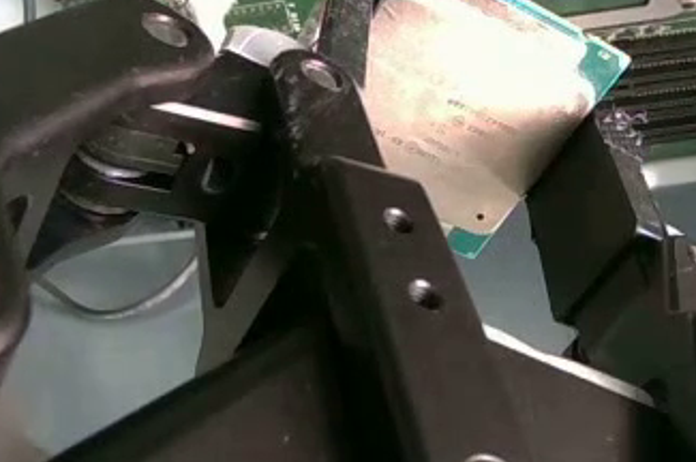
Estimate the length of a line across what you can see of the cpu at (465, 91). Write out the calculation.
Physical size ≈ 4.1 cm
Endpoints: (371, 15), (549, 159)
Size in pixels = sqrt((549 - 371)^2 + (159 - 15)^2) = 229 px
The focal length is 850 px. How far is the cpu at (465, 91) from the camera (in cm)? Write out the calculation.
Distance = focal length * physical size / size in pixels = 850 * 4.1 / 229 = 15.2 cm
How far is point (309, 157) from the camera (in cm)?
10.2
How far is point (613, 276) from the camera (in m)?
0.126
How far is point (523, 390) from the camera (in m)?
0.085
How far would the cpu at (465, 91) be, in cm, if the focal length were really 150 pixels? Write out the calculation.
Distance = focal length * physical size / size in pixels = 150 * 4.1 / 229 = 2.7 cm
